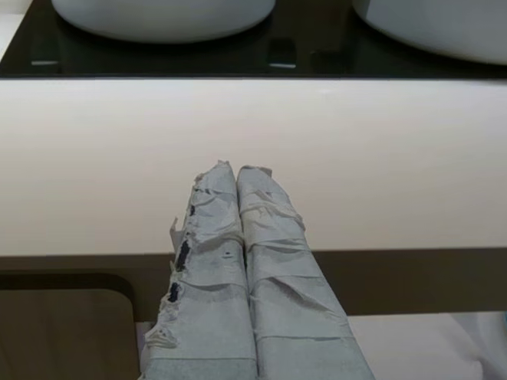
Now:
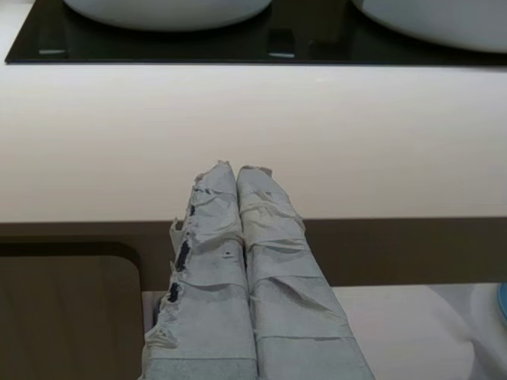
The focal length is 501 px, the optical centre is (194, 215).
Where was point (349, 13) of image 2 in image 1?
[352, 22]
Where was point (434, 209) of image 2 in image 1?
[444, 237]
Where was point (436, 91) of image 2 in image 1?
[443, 106]
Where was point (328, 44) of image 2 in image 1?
[331, 55]
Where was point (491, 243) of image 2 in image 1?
[504, 271]
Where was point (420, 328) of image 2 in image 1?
[426, 346]
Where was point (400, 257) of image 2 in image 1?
[408, 286]
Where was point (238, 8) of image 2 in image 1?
[237, 19]
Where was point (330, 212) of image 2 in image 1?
[335, 241]
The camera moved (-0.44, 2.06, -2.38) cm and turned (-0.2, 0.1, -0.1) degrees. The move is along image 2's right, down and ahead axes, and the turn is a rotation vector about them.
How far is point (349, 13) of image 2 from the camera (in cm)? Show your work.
In image 1: (352, 22)
Lens distortion: small
With the camera's turn undone = (352, 22) rotated by (0.2, -0.1, 0.1) degrees = (352, 20)
Shift in y = 20 - 13 = 7 px, too small to triangulate
Estimated depth ~ 71.7 cm
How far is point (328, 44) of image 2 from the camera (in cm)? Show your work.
In image 1: (331, 55)
Lens distortion: small
With the camera's turn undone = (331, 55) rotated by (0.2, -0.1, 0.1) degrees = (330, 53)
Shift in y = 53 - 44 = 9 px, too small to triangulate
Estimated depth ~ 64.0 cm
